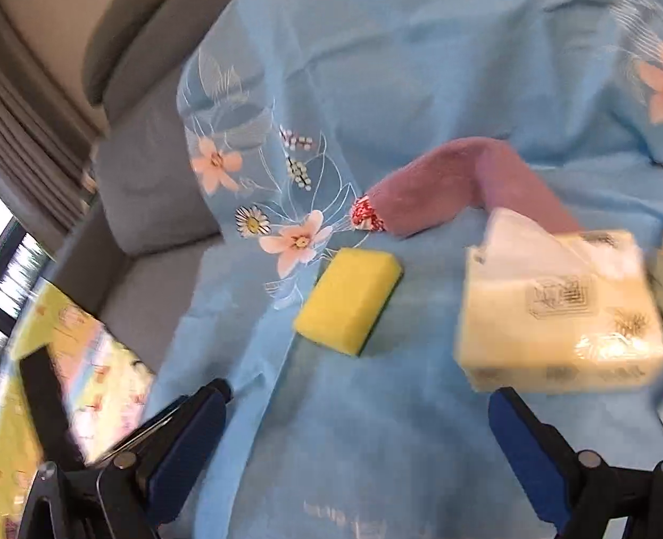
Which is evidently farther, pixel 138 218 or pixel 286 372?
pixel 138 218

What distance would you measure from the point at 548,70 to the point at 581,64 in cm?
3.4

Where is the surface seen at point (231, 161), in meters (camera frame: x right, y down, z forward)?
(-0.145, -0.157, 0.438)

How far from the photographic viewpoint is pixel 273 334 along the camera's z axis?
33.5 centimetres

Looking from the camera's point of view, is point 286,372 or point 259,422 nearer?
point 259,422

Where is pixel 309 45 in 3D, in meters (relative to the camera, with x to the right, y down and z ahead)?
(-0.031, -0.254, 0.306)

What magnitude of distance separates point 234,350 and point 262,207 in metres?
0.218

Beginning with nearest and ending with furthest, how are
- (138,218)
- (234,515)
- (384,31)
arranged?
(234,515)
(384,31)
(138,218)

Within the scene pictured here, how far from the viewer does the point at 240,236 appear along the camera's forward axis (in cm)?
50.6

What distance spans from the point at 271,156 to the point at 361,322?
0.931 feet

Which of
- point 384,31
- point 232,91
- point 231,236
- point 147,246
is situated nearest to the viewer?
point 384,31

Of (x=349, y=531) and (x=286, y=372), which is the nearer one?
(x=349, y=531)

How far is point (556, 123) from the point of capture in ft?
0.762

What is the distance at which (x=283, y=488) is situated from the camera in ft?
0.681

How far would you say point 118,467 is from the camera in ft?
0.191

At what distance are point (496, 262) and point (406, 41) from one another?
0.796 feet

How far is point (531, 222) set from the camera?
0.541ft

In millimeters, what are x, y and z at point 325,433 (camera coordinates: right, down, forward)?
(-6, 123, 225)

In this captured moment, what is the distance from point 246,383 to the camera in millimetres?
313

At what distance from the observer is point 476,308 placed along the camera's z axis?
0.559 feet

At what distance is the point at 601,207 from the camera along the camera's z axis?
0.207 m

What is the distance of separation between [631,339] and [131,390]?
0.547 meters

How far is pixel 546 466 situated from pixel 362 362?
0.197 meters
